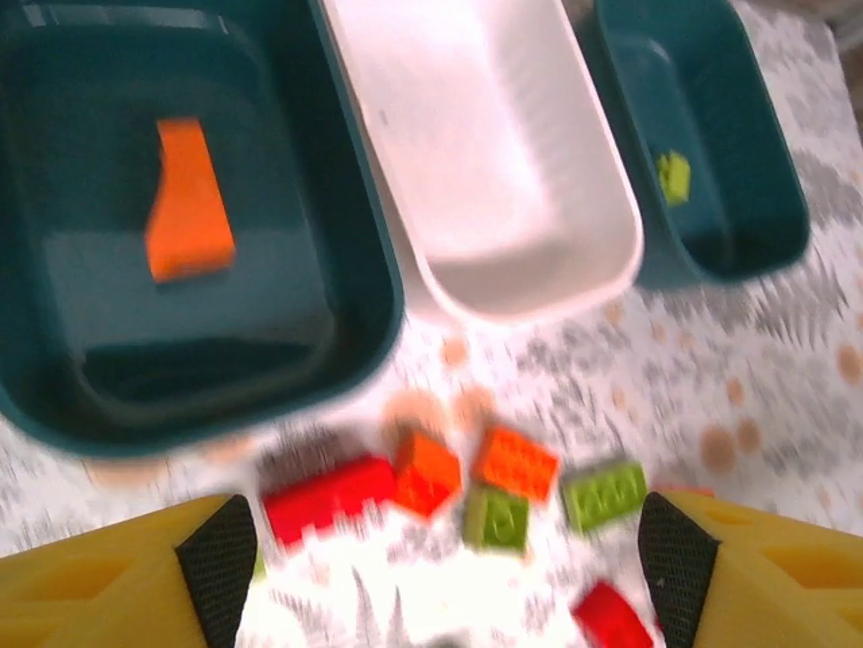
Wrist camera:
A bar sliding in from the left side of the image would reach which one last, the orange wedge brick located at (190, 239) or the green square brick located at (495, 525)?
the green square brick
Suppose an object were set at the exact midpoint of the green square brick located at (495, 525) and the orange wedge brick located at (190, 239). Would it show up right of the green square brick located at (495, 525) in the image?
no
